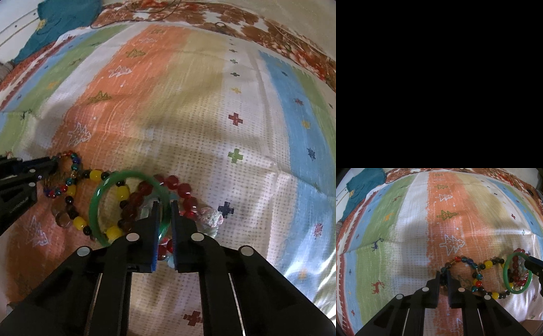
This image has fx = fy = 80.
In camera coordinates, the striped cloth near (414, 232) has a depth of 14.1 cm.
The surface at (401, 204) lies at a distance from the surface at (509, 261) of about 27.2 cm.
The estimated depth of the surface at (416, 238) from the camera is 13.6 cm.
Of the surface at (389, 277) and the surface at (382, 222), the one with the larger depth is the surface at (382, 222).
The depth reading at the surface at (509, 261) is 10.9 cm.
